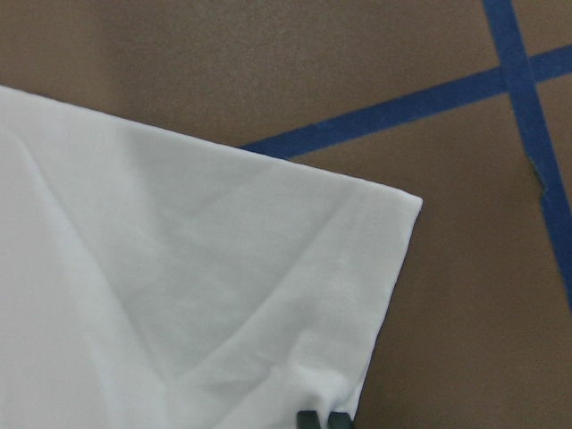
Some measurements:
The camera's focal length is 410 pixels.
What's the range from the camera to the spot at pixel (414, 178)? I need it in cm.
15.7cm.
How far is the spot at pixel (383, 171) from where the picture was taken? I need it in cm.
15.8cm.
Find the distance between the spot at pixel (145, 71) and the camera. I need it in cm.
16.3cm.
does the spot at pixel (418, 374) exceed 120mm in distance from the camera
Yes.
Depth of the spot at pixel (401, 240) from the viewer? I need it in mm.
156mm.
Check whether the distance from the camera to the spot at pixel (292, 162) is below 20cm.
Yes.
